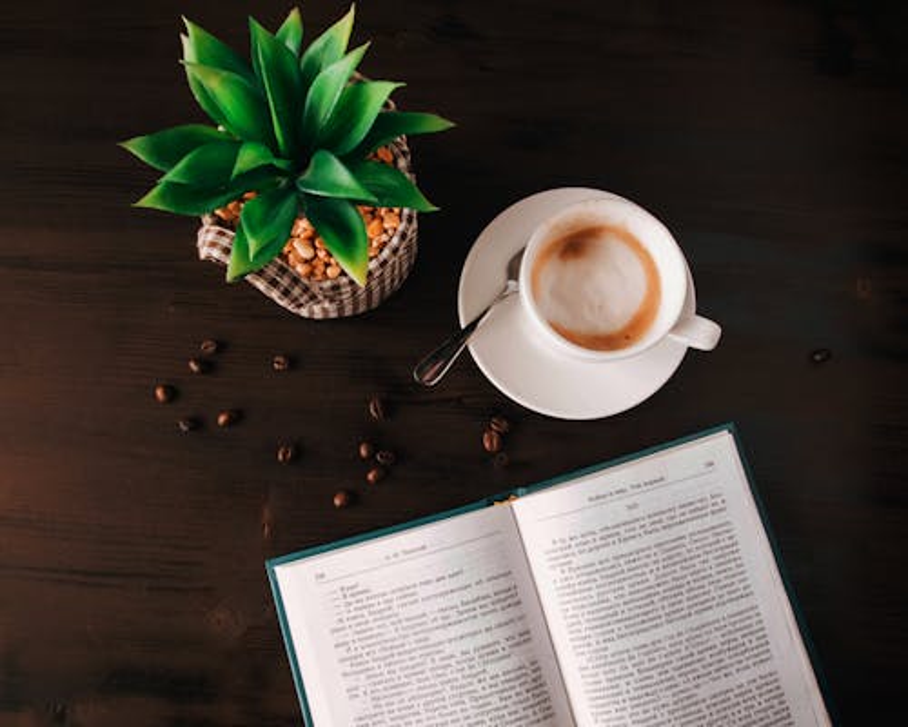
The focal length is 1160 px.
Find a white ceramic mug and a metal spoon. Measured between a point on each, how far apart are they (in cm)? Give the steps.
White ceramic mug: at (663, 266), depth ≈ 64.5 cm
Metal spoon: at (463, 335), depth ≈ 66.5 cm
Gap in the image plane ≈ 11.7 cm
Depth gap = 66.5 - 64.5 = 2.0 cm
Straight-line distance = sqrt(gap in the image plane^2 + depth gap^2) = sqrt(11.7^2 + 2.0^2) = 11.9 cm
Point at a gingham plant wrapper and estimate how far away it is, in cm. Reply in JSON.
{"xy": [325, 289], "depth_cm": 62.4}
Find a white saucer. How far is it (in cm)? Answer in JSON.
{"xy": [523, 346], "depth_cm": 67.9}
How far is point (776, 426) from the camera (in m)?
0.704
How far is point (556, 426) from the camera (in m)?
0.698
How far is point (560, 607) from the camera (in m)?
0.682
